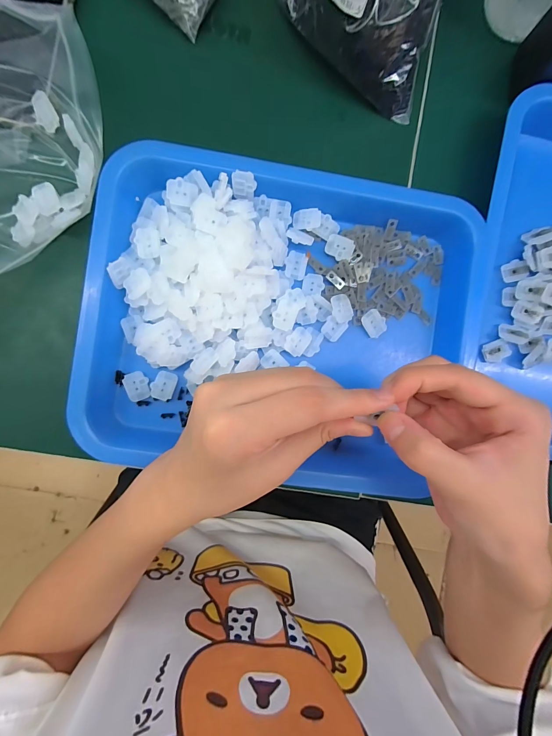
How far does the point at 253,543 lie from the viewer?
1.343ft

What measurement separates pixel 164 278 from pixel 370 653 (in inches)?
14.33

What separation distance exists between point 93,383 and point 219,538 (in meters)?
0.288

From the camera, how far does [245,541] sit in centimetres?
41.2

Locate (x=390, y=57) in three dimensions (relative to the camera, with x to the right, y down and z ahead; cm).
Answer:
(8.2, -22.3, 22.8)

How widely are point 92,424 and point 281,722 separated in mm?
236

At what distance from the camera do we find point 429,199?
0.245 meters

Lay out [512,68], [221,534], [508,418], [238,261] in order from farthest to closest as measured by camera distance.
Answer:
[221,534], [512,68], [238,261], [508,418]

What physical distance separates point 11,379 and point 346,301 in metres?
0.261

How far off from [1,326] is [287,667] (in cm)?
34.0

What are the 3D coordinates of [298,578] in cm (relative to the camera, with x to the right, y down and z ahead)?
(2.6, 24.6, 36.9)

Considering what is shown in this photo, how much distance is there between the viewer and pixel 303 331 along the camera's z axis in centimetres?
24.3

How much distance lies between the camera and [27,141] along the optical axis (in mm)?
235

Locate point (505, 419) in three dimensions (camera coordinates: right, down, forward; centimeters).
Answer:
(11.3, 2.5, 15.6)

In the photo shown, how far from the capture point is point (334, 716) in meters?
0.216

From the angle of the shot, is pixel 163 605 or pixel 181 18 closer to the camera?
pixel 181 18

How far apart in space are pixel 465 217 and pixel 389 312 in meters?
0.086

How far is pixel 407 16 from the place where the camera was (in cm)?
21.3

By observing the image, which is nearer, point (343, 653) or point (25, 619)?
point (25, 619)

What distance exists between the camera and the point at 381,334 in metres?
0.253

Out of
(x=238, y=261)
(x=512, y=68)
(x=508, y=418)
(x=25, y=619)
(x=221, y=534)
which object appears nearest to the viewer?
(x=508, y=418)

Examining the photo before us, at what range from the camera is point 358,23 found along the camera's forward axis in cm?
21.4

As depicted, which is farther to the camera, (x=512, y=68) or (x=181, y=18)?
(x=512, y=68)
